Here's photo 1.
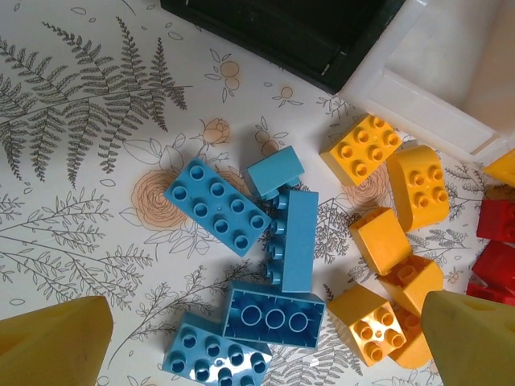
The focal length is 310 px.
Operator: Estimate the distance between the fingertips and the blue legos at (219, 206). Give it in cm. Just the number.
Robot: 10.9
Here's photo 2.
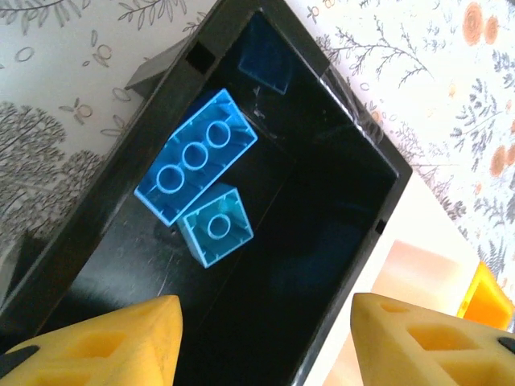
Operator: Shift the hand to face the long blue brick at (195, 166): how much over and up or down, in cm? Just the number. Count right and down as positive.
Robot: -3.2, -1.9
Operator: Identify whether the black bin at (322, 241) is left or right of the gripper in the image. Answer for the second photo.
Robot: right
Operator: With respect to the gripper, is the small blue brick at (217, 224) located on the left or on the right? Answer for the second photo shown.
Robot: left
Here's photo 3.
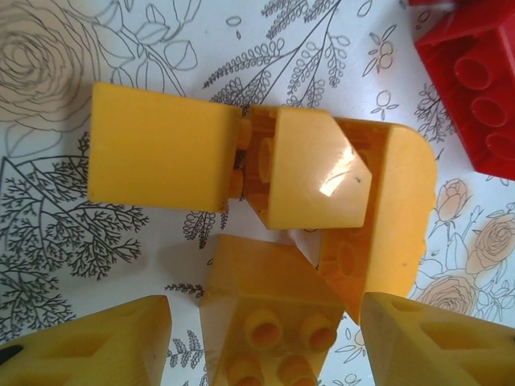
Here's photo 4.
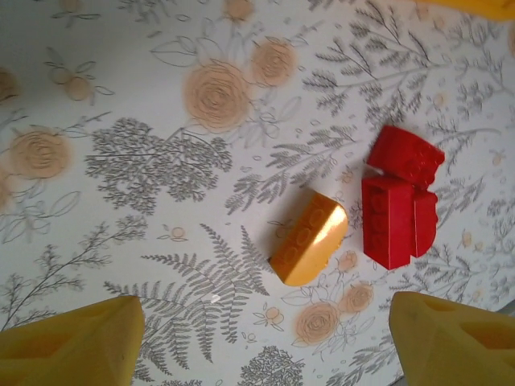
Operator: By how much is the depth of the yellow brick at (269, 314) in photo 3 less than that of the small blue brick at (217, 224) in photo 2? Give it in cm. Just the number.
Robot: 8.6
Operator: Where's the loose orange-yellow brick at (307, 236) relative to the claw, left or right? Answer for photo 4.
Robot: right
